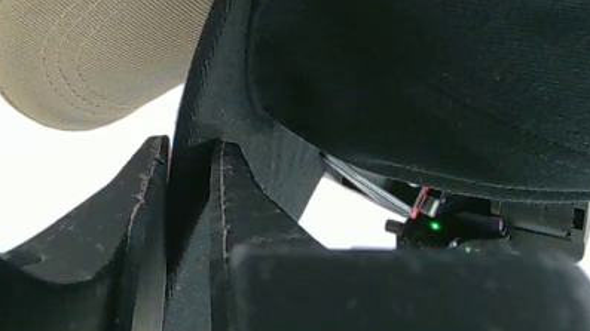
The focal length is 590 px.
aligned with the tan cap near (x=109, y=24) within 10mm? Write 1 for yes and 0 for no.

0

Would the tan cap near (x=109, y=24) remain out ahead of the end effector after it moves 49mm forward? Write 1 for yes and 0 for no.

0

